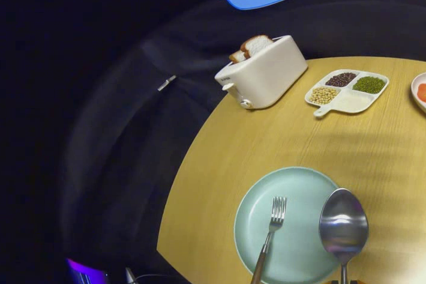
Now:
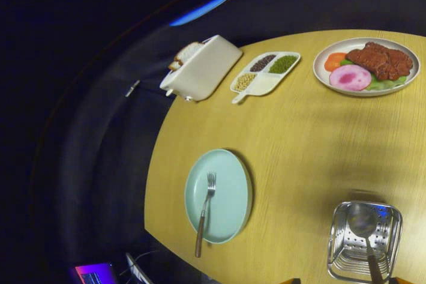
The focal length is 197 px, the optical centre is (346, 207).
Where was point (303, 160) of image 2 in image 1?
[415, 194]
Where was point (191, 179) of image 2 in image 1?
[248, 202]
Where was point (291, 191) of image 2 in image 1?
[401, 229]
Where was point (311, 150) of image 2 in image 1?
[423, 183]
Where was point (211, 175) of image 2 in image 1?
[279, 199]
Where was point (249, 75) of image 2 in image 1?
[330, 89]
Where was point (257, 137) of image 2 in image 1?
[351, 161]
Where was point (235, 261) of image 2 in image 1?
out of view
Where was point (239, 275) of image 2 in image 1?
out of view
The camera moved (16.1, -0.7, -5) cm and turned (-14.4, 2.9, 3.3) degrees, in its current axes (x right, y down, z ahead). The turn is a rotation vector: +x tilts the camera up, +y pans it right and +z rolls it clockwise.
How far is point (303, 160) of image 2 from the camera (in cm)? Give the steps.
Same point in image 1: (415, 194)
Lens distortion: too large to triangulate
Depth by eye ~ 32.6 cm
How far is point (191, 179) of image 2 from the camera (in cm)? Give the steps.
Same point in image 1: (248, 202)
Lens distortion: too large to triangulate
Depth by eye ~ 34.5 cm
